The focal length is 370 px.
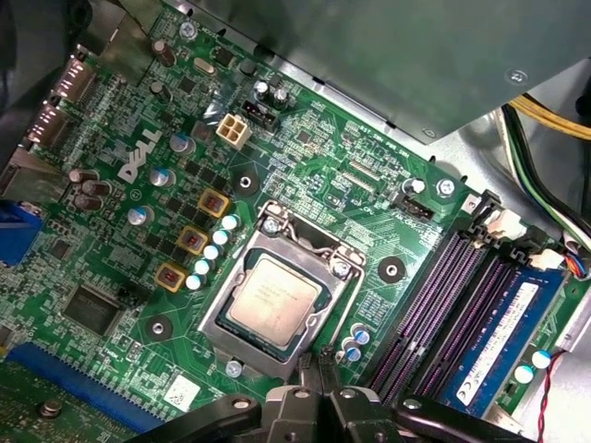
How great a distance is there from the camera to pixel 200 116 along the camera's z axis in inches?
6.35

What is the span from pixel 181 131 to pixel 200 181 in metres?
0.024

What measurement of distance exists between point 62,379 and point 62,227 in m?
0.065

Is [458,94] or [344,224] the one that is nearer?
[458,94]

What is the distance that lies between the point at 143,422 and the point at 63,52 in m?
0.144

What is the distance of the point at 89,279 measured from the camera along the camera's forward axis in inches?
6.34

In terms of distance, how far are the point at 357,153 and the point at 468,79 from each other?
61 millimetres

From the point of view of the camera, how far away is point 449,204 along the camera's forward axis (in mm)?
163

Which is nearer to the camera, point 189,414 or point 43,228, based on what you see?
point 189,414

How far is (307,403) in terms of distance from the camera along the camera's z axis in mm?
101

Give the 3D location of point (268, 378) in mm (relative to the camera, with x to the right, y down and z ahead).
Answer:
(-12, 68, 161)

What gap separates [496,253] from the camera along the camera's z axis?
15.7cm

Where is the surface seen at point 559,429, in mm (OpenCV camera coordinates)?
(126, 98, 173)

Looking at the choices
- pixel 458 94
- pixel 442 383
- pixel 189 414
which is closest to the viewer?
pixel 189 414

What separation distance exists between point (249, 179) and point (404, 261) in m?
0.078

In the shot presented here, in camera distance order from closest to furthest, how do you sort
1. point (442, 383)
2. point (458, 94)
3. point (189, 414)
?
point (189, 414), point (458, 94), point (442, 383)

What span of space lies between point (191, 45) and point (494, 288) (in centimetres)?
17.0

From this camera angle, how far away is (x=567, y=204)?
0.173m

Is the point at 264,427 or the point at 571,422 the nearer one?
the point at 264,427

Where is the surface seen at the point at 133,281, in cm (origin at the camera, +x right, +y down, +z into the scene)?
(-7.2, 2.5, 16.1)

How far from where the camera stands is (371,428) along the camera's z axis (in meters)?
0.087

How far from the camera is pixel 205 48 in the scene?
0.530 feet

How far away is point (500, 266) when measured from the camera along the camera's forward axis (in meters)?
0.157
